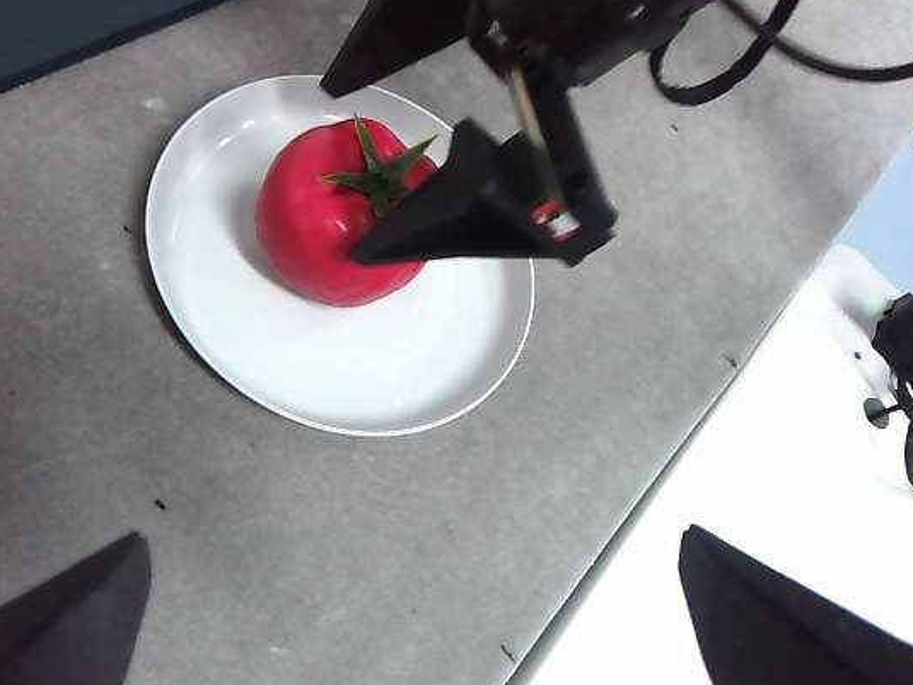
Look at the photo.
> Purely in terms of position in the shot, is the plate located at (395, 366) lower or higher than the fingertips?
In the shot, the plate located at (395, 366) appears higher than the fingertips.
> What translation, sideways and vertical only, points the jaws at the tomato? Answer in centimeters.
You'd go 4.3 centimetres left and 1.7 centimetres up.
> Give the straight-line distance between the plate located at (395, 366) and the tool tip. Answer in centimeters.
roughly 24.1 centimetres
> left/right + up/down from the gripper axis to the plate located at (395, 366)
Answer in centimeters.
Move 1.2 centimetres left and 5.8 centimetres down.
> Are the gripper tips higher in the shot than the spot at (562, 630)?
Yes.
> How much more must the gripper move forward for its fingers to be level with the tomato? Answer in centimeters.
21.6 centimetres.
